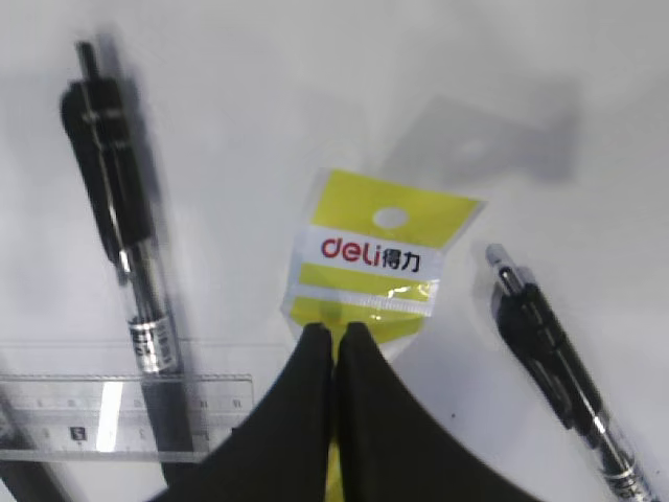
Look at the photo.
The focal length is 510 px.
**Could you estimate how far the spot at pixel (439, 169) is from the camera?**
14.2 cm from the camera.

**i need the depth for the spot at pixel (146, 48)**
The spot at pixel (146, 48) sits about 13.4 cm away.

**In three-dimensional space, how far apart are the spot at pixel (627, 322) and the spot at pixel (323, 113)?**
10.9 cm or so.

